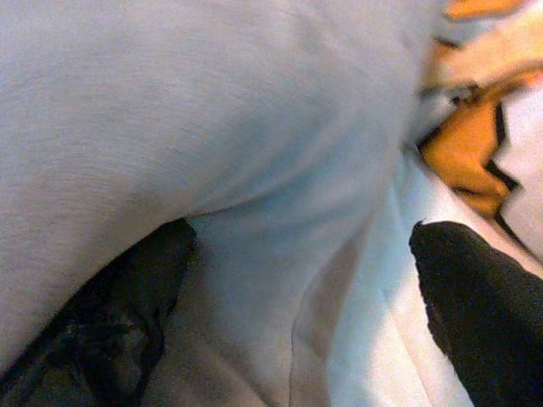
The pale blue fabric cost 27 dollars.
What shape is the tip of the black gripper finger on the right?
The tip of the black finger on the right is rounded.
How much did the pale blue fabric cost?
27 dollars
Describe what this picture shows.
It is a blurry close-up of pale blue-grey fabric between two black gripper fingers, with orange, black and white patterned material in the top right corner.
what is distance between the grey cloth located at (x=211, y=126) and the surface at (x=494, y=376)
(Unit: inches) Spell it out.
Three inches.
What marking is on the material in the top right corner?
Orange shapes with black outlines
